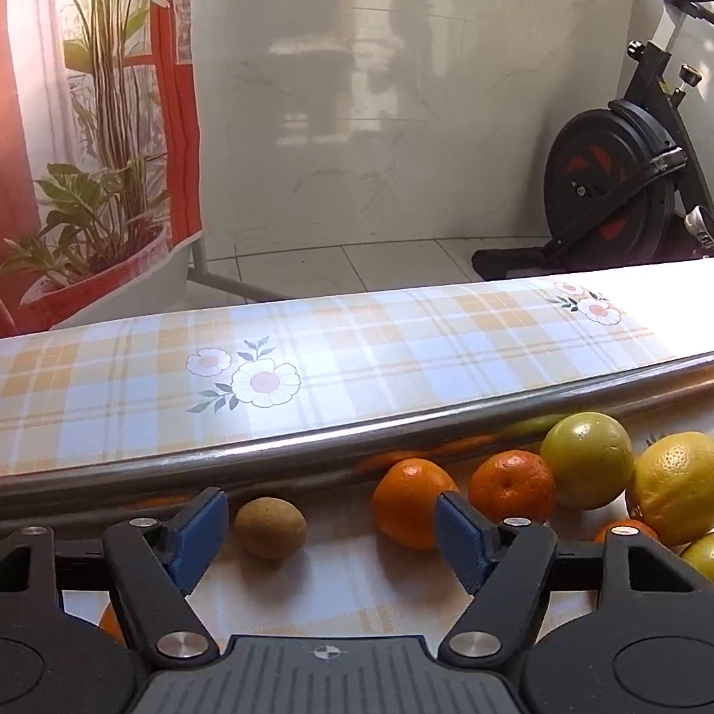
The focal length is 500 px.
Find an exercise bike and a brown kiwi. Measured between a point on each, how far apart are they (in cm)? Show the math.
Exercise bike: pixel (636, 179), depth ~ 91.8 cm
Brown kiwi: pixel (268, 527), depth ~ 19.1 cm
Gap across the image ~ 90.2 cm
Depth gap = 91.8 - 19.1 = 72.7 cm
Distance = sqrt(gap across the image**2 + depth gap**2) = sqrt(90.2**2 + 72.7**2) = 115.9 cm
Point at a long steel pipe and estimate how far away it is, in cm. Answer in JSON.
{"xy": [338, 447], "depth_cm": 21.4}
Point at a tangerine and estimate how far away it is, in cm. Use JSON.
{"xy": [512, 485], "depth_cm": 19.6}
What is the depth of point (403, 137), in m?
1.21
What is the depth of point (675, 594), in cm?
6.1
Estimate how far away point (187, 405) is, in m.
0.27
